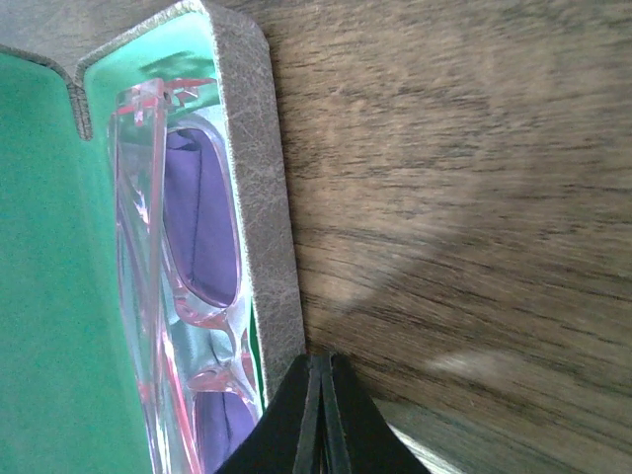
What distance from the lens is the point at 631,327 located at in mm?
57

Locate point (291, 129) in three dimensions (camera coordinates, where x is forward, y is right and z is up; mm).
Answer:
(88, -5, 25)

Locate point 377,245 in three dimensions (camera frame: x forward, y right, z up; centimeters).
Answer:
(8.1, 1.3, -0.2)

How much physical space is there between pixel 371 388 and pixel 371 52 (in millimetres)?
73

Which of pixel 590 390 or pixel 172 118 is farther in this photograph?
pixel 172 118

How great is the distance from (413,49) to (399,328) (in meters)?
0.06

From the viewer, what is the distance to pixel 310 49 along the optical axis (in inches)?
3.16

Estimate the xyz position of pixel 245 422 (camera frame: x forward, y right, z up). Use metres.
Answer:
(0.105, -0.019, -0.051)

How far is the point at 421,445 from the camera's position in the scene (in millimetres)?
86

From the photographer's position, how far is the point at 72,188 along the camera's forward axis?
0.12 metres

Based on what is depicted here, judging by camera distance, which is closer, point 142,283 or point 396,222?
point 396,222

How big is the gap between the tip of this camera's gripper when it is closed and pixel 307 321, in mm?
14

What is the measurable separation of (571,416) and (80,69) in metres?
0.14

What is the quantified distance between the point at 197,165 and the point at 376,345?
0.06 meters

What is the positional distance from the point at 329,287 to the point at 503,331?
0.04 metres

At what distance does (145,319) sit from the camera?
12.6 centimetres

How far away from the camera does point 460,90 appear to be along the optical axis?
0.06 m

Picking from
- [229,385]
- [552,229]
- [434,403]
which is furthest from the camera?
[229,385]

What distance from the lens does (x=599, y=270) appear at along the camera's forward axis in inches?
2.26

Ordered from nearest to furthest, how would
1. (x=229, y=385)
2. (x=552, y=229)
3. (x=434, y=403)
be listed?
1. (x=552, y=229)
2. (x=434, y=403)
3. (x=229, y=385)

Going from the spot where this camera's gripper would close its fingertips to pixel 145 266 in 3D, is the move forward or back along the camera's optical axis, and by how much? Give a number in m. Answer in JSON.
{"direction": "forward", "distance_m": 0.026}

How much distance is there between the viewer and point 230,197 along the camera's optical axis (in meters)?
0.09

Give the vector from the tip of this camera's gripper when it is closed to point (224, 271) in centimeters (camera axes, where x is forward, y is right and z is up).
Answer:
(0.5, -2.5, 2.6)

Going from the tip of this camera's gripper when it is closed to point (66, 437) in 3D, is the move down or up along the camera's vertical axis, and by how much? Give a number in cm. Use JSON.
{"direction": "down", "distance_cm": 2.6}

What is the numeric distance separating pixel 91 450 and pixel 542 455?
12.6 centimetres

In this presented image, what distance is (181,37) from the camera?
84mm
